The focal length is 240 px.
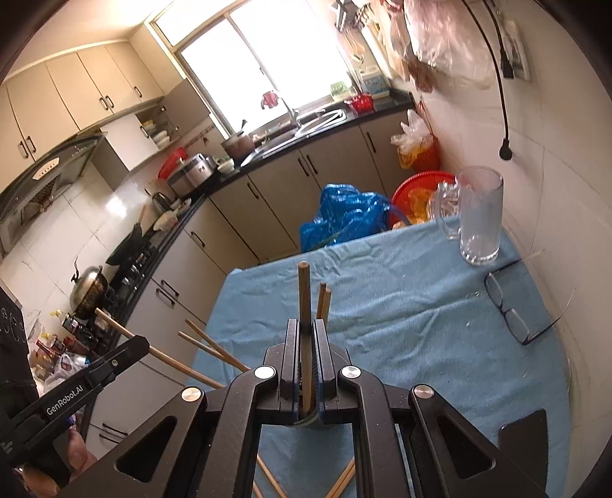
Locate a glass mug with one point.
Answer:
[478, 218]

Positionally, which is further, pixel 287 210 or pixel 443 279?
pixel 287 210

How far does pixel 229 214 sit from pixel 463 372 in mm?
1644

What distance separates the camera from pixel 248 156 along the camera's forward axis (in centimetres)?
159.3

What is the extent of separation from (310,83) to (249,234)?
1.276 m

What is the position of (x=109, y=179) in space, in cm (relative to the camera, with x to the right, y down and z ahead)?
(-138.8, -61.5, 118.6)

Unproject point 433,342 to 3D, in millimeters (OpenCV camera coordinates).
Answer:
(191, 112, 290)

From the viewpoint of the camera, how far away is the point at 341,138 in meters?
1.141

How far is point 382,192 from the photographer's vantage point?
1.346m

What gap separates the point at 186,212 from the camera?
134.5cm

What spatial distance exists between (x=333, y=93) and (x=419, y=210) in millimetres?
1253

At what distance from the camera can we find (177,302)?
43.71 inches

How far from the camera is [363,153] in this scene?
1.182 metres

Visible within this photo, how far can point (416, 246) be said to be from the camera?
424mm

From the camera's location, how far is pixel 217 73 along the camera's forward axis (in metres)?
1.345

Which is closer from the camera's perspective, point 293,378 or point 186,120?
point 293,378

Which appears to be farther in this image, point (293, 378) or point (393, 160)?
point (393, 160)

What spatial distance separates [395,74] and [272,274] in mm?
1260
